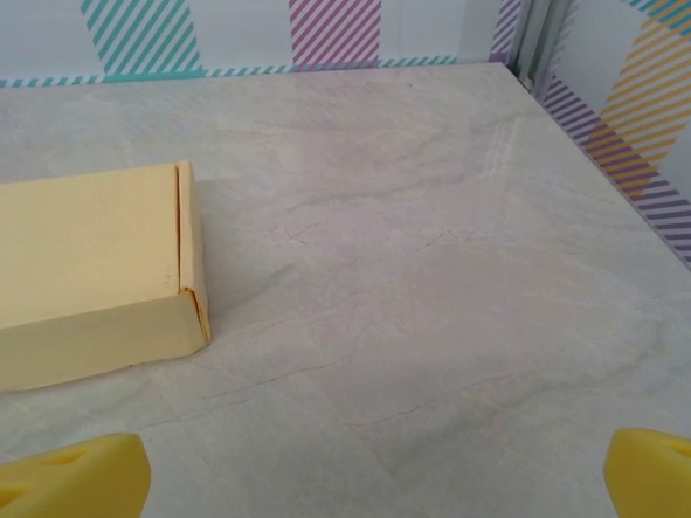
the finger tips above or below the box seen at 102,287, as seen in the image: Below.
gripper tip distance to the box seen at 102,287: 15.7 centimeters.
